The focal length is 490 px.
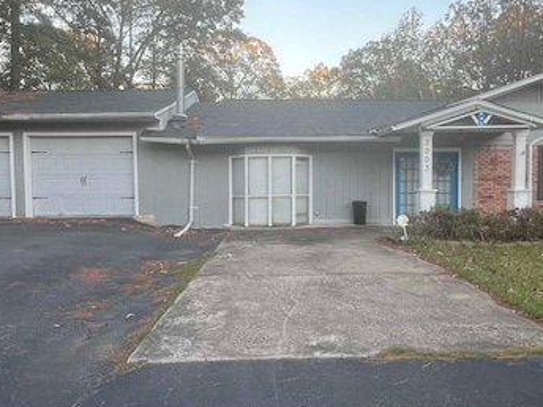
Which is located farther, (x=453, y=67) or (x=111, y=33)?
(x=453, y=67)

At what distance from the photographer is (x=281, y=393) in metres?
3.22

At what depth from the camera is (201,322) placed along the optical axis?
15.6ft

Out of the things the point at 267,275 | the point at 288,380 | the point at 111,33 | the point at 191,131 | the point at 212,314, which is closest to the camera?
the point at 288,380

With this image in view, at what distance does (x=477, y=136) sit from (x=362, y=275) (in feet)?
23.4

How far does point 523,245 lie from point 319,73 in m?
35.6

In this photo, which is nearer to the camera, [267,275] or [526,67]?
[267,275]

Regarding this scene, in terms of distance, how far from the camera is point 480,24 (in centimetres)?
3014

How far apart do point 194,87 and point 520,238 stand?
21146 millimetres

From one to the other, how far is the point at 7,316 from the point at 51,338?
3.26ft

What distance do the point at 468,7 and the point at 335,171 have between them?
2414cm

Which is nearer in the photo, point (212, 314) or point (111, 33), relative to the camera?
point (212, 314)

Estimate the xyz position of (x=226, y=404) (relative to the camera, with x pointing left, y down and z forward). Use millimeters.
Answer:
(269, 1244, 3107)

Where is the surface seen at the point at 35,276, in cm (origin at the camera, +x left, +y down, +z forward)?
(314, 98, 691)

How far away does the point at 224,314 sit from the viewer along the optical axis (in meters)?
4.98

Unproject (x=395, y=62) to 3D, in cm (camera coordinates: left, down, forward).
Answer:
(-948, -1076, 3672)

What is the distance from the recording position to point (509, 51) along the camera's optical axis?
28.4 metres

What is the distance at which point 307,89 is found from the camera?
42.0 m

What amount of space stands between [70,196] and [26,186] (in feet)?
3.61

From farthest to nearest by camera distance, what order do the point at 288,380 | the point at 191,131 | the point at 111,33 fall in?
the point at 111,33 → the point at 191,131 → the point at 288,380

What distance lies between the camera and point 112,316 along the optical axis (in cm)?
523

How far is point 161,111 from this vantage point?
1257 centimetres

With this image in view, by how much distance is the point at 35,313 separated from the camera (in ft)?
17.6
